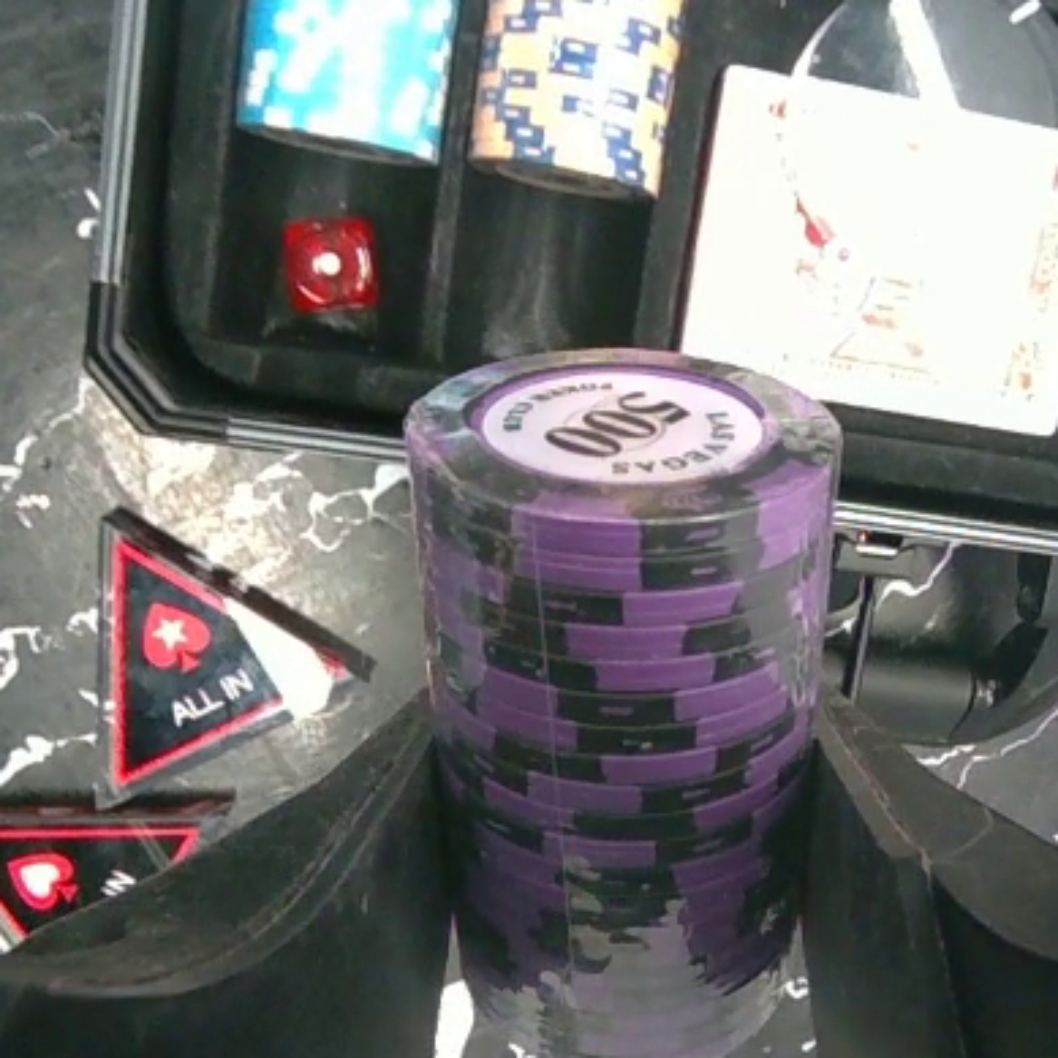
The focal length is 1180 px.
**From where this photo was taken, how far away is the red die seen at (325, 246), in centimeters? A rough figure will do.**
Around 24 cm.

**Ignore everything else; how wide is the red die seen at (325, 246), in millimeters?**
Around 20 mm.

